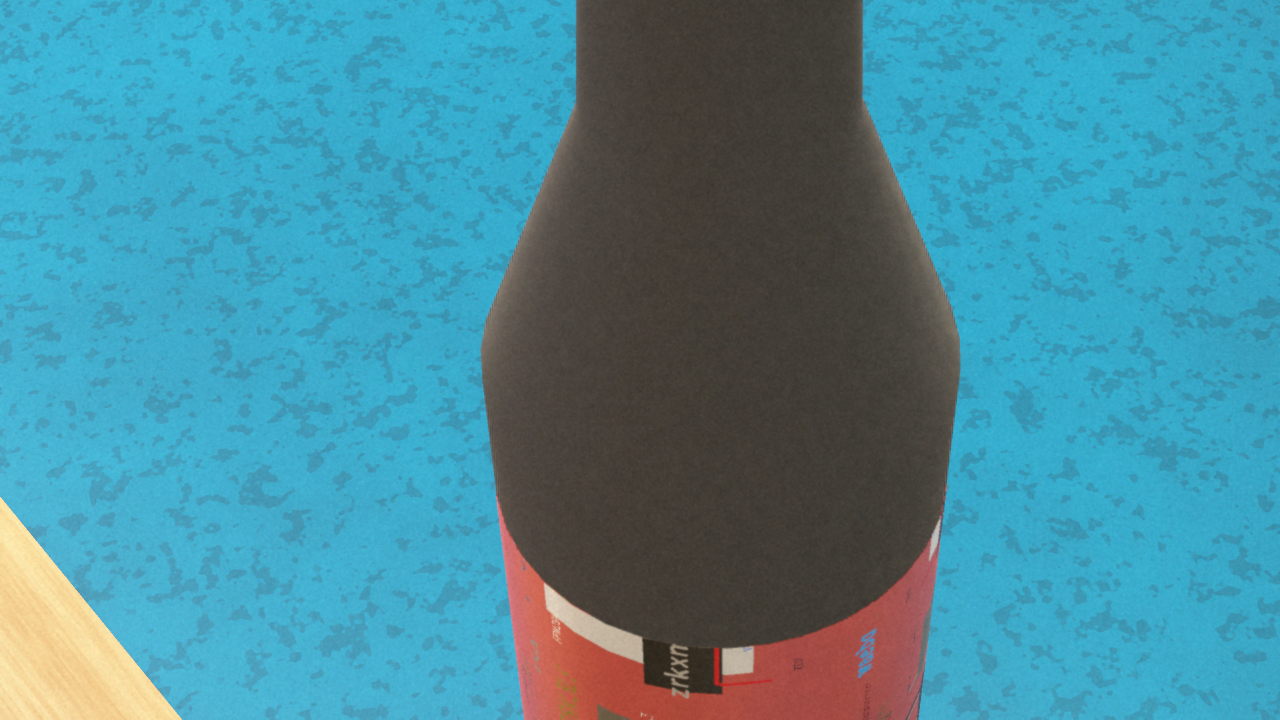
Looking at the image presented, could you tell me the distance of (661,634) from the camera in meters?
0.27

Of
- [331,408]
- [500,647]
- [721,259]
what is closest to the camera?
[721,259]

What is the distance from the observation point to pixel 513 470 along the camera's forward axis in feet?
0.87

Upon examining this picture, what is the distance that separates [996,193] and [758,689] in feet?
0.77

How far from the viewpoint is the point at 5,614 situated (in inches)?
16.29

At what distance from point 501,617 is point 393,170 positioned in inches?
5.09

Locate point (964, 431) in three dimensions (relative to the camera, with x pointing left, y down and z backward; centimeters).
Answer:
(-6.6, 1.5, -43.9)

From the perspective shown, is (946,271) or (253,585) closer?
(253,585)

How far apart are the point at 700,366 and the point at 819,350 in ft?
0.04

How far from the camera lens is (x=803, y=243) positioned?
0.769ft

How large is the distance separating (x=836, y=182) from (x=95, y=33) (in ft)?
1.12

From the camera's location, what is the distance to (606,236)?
23.7 centimetres

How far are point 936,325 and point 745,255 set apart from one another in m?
0.04

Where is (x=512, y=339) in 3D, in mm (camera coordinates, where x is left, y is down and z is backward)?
(15, -2, -257)

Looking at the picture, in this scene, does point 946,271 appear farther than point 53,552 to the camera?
Yes

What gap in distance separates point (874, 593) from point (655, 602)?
1.12 inches

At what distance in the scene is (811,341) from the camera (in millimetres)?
240

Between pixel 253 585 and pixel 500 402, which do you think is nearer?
pixel 500 402

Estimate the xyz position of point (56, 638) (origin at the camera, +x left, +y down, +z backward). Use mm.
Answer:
(111, 53, -410)

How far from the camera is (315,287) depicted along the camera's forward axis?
472 mm

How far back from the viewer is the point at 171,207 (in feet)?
1.61

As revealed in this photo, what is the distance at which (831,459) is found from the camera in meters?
0.25

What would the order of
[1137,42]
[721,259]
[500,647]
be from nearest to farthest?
[721,259], [500,647], [1137,42]
